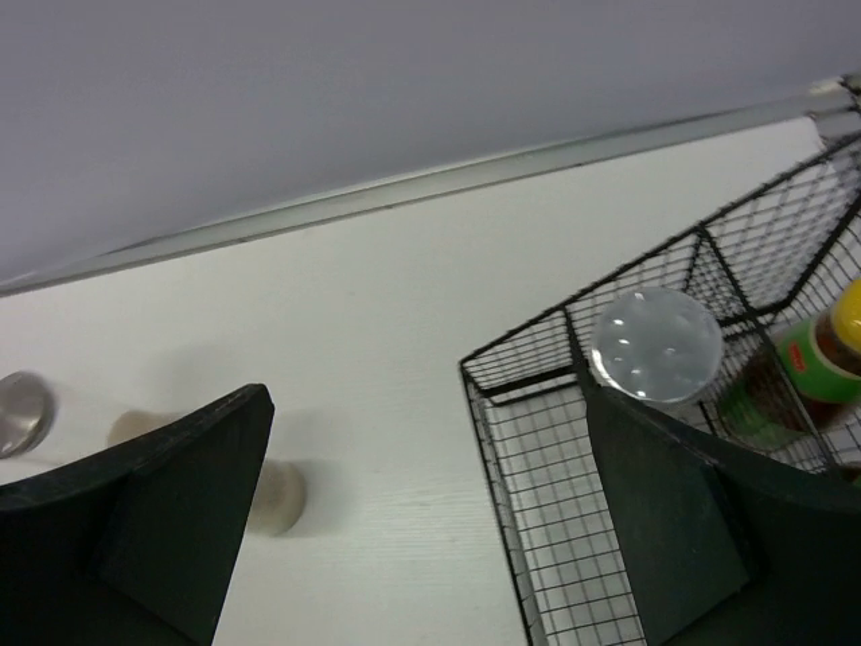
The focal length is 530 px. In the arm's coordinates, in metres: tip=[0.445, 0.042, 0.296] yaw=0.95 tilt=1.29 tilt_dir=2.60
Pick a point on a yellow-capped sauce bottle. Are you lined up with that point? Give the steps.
Yellow-capped sauce bottle: at (821, 355)
Where the gripper would land if lowered vertically: (542, 498)
Gap right in the image ≈ 0.137 m
Gap up in the image ≈ 0.033 m
Image right, in the arm's axes = (cos(yaw), sin(yaw)) = (cos(0.95), sin(0.95)) = (0.582, 0.813)
Image up, in the arm's axes = (-sin(yaw), cos(yaw)) = (-0.813, 0.582)
Move = gap right × image right + gap up × image up = 0.137 × (0.582, 0.813) + 0.033 × (-0.813, 0.582) = (0.053, 0.131) m
Target = tip + move = (0.445, 0.042) + (0.053, 0.131) = (0.498, 0.173) m
Length of the move = √(0.053² + 0.131²) = 0.141 m
Lined up (within 0.02 m)? 0.141 ≥ 0.02, so no
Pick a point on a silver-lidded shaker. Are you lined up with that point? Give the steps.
Silver-lidded shaker: at (20, 413)
Where the gripper would land if lowered vertically: (542, 498)
Gap right in the image ≈ -0.367 m
Gap up in the image ≈ 0.058 m
Image right, in the arm's axes = (cos(yaw), sin(yaw)) = (cos(0.95), sin(0.95)) = (0.582, 0.813)
Image up, in the arm's axes = (-sin(yaw), cos(yaw)) = (-0.813, 0.582)
Move = gap right × image right + gap up × image up = -0.367 × (0.582, 0.813) + 0.058 × (-0.813, 0.582) = (-0.261, -0.265) m
Target = tip + move = (0.445, 0.042) + (-0.261, -0.265) = (0.184, -0.223) m
Length of the move = √((-0.261)² + (-0.265)²) = 0.372 m
Lined up (within 0.02 m)? 0.372 ≥ 0.02, so no
